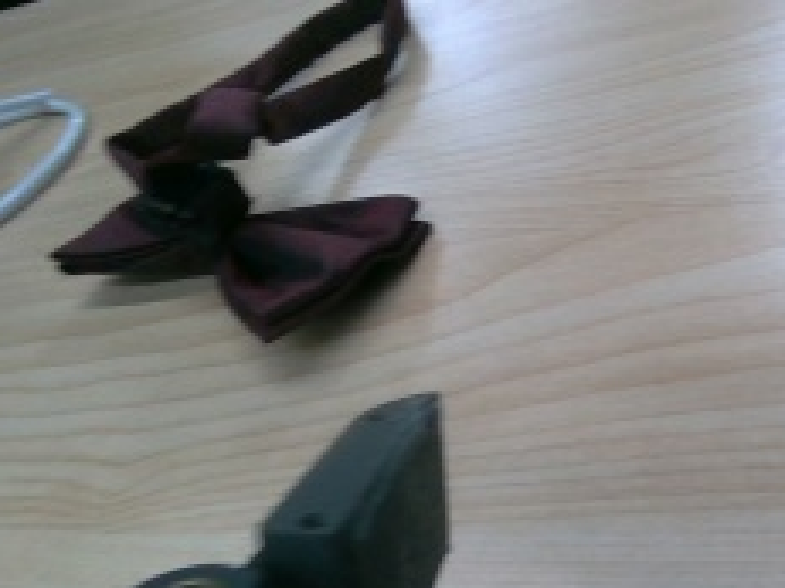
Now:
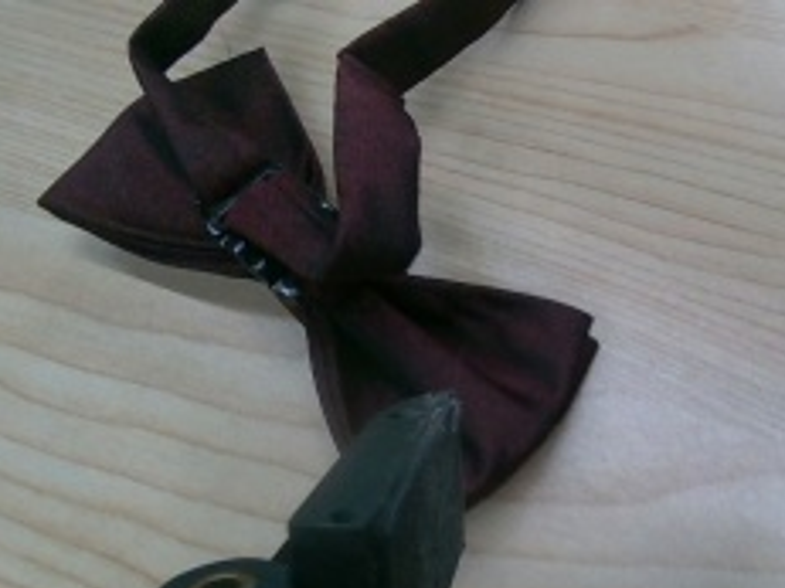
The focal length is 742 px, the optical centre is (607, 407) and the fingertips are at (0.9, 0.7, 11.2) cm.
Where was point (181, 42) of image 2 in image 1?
[156, 145]
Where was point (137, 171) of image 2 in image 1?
[118, 226]
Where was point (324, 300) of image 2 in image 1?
[225, 237]
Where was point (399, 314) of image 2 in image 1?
[272, 223]
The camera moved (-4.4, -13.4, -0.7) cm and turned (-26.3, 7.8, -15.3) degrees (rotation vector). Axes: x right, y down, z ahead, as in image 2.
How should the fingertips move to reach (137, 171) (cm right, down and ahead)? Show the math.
Match in image 1: (118, 226)
Lens distortion: small
With the camera's turn undone = (118, 226) rotated by (26.3, -7.8, 15.3) degrees = (-100, -504)
Parallax in y = -504 - 171 = -675 px
Pixels from centre = -504 - 407 = -911 px
Depth = (focal length * move down - pixels from centre * move ahead) / parallax = (742 * (-13.4) - (-911) * (-0.7)) / (-675) = (-9942.8 - 637.7) / (-675) = -10580.5 / (-675) = 15.7 cm
Right of the camera = (x - centre x) * depth / focal length = (137 - 607) * 15.7 / 742 = -9.9 cm
Down from the camera = (y - centre y) * depth / focal length = (171 - 407) * 15.7 / 742 = -5.0 cm
From the fingertips = (right, down, depth) - fingertips = (-9.9, -5.0, 15.7) - (0.9, 0.7, 11.2) = (-10.8, -5.7, 4.5) cm
Would closing now pinch that exact spot? no
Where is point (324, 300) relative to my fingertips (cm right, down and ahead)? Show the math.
Match in image 1: (225, 237)
Lens distortion: small
With the camera's turn undone = (225, 237) rotated by (26.3, -7.8, 15.3) degrees = (77, -412)
Parallax in y = -412 - 300 = -712 px
Pixels from centre = -412 - 407 = -819 px
Depth = (focal length * move down - pixels from centre * move ahead) / parallax = (742 * (-13.4) - (-819) * (-0.7)) / (-712) = (-9942.8 - 573.3) / (-712) = -10516.1 / (-712) = 14.8 cm
Right of the camera = (x - centre x) * depth / focal length = (324 - 607) * 14.8 / 742 = -5.6 cm
Down from the camera = (y - centre y) * depth / focal length = (300 - 407) * 14.8 / 742 = -2.1 cm
From the fingertips = (right, down, depth) - fingertips = (-5.6, -2.1, 14.8) - (0.9, 0.7, 11.2) = (-6.5, -2.8, 3.6) cm
Would closing now pinch that exact spot? no
